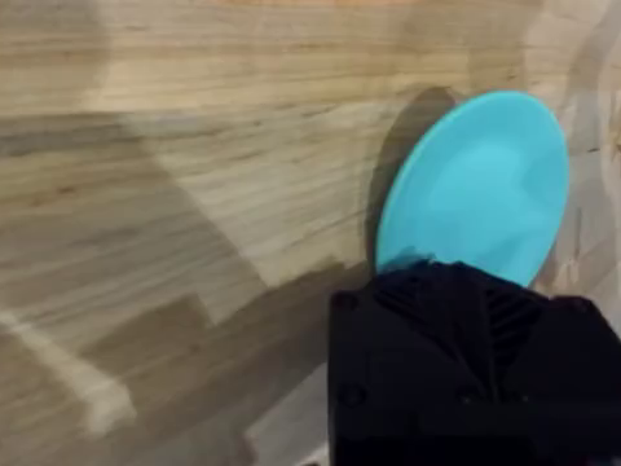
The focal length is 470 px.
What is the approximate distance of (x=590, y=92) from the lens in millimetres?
356

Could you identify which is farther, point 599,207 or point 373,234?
point 599,207

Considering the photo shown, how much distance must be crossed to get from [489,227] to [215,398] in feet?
0.508

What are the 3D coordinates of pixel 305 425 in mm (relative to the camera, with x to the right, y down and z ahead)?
(-2, 73, 179)

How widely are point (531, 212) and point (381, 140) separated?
10.7 cm

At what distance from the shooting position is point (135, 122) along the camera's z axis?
0.116 meters

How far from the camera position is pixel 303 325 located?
0.170 m

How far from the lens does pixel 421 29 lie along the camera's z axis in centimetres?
19.3

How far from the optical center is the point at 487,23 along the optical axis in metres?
0.230

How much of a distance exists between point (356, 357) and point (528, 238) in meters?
0.151

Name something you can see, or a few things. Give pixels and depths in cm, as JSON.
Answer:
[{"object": "plate", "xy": [476, 183], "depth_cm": 21.4}]

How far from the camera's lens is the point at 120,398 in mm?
124

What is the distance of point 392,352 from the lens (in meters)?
0.138

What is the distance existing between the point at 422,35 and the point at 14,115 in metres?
0.154

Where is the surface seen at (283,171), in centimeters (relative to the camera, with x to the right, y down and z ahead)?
(-0.9, -2.0, 15.2)

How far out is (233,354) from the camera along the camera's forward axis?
149mm

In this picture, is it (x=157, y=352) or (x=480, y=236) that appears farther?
(x=480, y=236)

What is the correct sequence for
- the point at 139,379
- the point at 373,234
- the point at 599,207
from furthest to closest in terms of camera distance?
the point at 599,207 → the point at 373,234 → the point at 139,379
